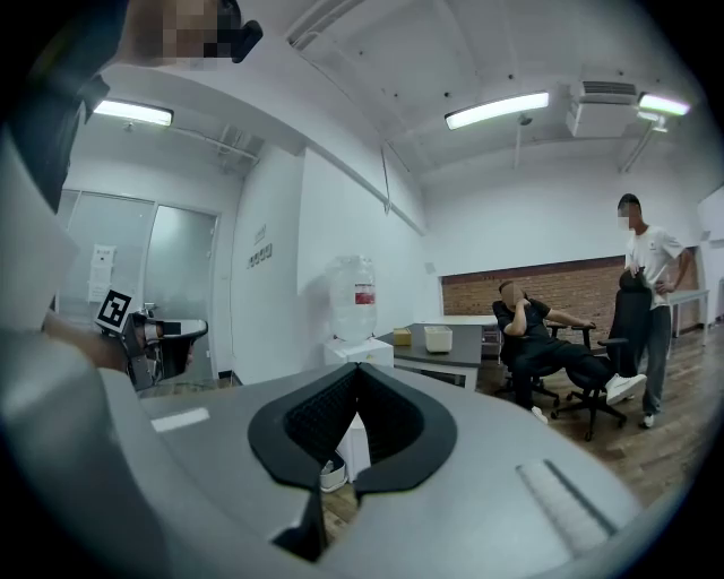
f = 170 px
Prompt: Say the depth of the tan box at (x=403, y=337). I need it in m.
Response: Approx. 1.12 m.

Prompt: Work out how far the spot at (x=388, y=296) is from the camera's viewpoint. I need it in m.
Response: Approx. 1.61 m.

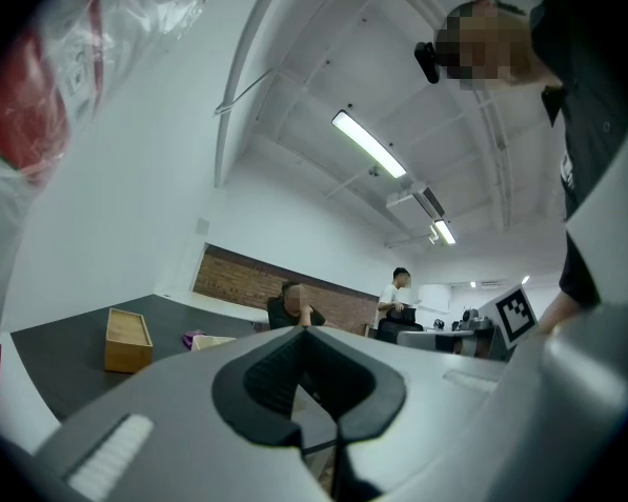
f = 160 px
Prompt: Say the depth of the spot at (x=340, y=272). I need it in m.
Response: Approx. 2.93 m.

Prompt: Work out how far the spot at (x=310, y=202) is from the camera's viewpoint. I need it in m.
Response: Approx. 2.77 m.

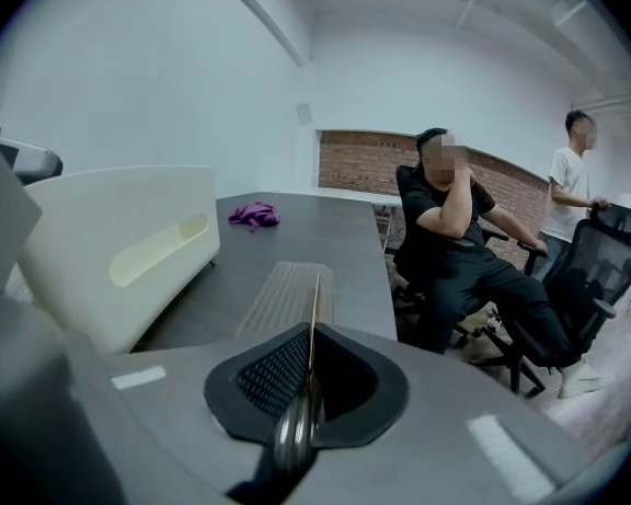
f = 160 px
Prompt: Say the depth of the spot at (x=339, y=124). I need it in m.
Response: Approx. 1.44 m.

Prompt: Work out how far the spot at (x=310, y=102) is from the camera's viewpoint. I need it in m.
Response: Approx. 1.40 m.

